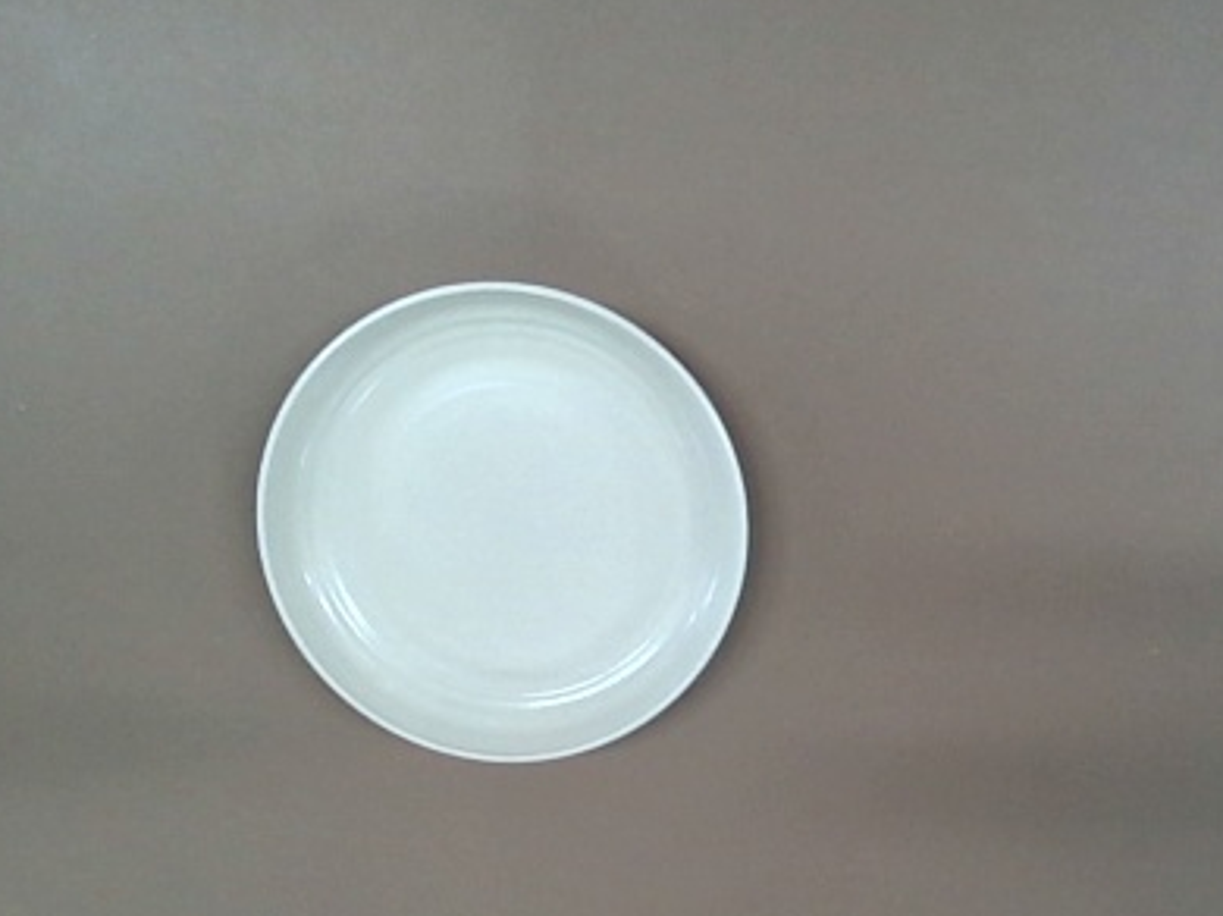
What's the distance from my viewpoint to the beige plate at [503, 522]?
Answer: about 51.3 cm
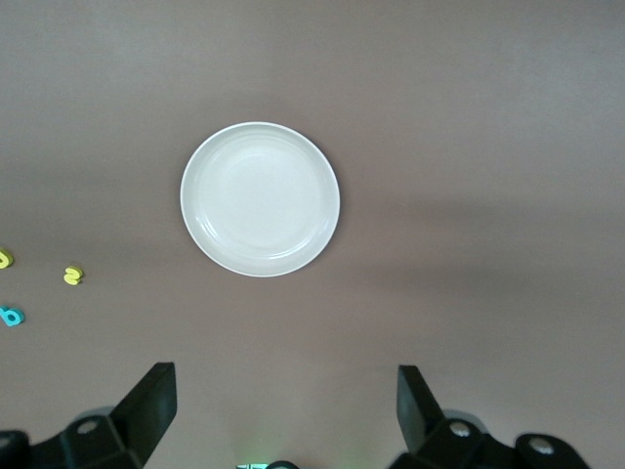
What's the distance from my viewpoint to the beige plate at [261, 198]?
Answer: about 49.3 cm
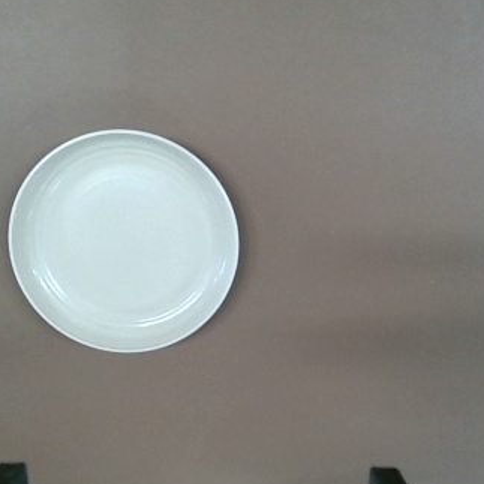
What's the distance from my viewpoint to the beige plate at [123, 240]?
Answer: about 52.5 cm
